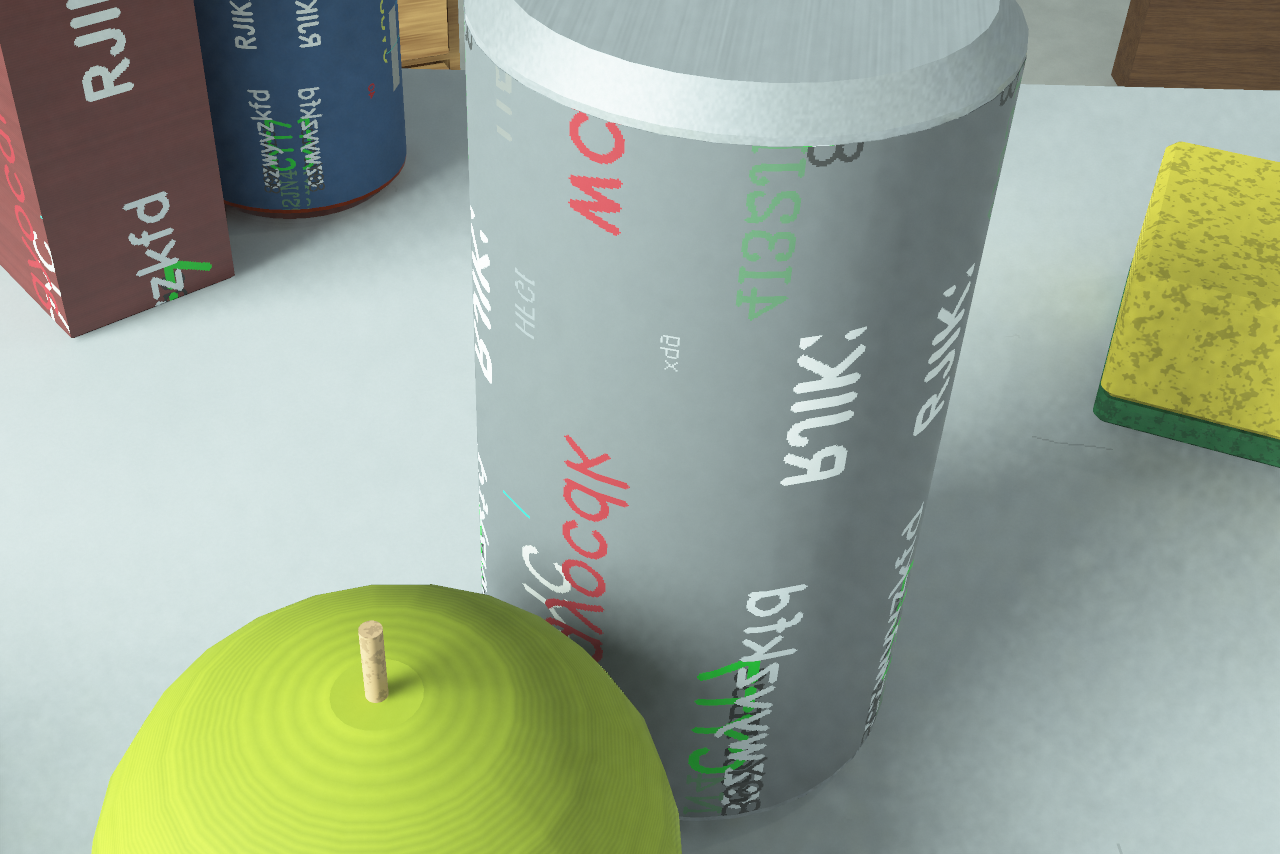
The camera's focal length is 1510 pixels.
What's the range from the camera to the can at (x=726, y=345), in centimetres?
16.8

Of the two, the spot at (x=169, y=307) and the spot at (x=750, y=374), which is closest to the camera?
spot at (x=750, y=374)

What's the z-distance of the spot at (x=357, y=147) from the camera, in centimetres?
34.7

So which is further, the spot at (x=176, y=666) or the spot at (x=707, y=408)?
spot at (x=176, y=666)

